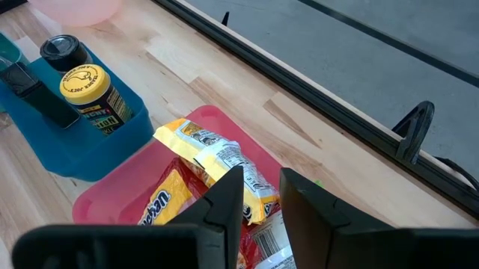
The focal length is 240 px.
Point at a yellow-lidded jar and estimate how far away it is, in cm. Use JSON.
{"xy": [88, 92], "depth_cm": 25.2}
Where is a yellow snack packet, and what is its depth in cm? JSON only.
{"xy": [200, 146], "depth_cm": 20.5}
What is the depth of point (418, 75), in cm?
150.2
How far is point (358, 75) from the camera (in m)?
1.510
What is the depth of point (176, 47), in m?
0.437
